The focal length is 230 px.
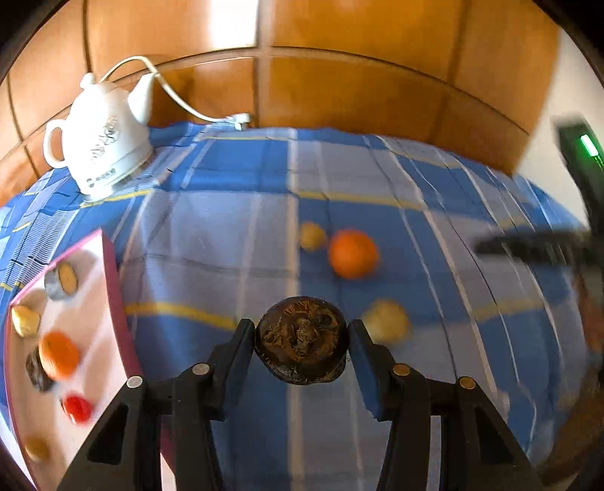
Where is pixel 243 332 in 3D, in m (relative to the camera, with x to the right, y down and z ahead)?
(-0.026, 0.032, 0.102)

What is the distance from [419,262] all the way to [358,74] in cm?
37.0

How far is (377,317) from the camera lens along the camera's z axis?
0.493 ft

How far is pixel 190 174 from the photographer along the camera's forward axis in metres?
0.26

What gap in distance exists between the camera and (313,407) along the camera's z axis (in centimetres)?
12.9

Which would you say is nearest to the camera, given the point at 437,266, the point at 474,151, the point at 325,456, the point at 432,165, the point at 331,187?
the point at 325,456

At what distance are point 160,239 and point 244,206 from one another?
9.5 centimetres

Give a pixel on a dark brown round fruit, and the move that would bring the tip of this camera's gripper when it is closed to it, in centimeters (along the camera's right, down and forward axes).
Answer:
(301, 346), offset (0.1, 0.3, -2.9)

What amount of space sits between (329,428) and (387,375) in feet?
0.27

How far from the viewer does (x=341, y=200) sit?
0.855ft

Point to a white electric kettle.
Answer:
(102, 147)

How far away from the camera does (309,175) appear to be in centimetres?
28.5

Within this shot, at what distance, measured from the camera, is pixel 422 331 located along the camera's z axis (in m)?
0.17

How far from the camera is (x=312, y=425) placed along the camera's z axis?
0.12 m

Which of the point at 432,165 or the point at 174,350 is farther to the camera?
the point at 432,165

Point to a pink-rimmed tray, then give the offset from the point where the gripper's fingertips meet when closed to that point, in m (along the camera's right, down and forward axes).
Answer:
[110,287], offset (-0.152, -0.016, 0.008)

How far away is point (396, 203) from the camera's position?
0.885 ft

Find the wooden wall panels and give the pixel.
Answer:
(359,87)

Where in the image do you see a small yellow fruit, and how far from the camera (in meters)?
(312,236), 0.199 meters

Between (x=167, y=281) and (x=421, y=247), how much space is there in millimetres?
249

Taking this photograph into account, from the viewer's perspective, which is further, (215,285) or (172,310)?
(215,285)

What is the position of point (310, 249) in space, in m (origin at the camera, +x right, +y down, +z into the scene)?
(0.009, -0.012, 0.202)
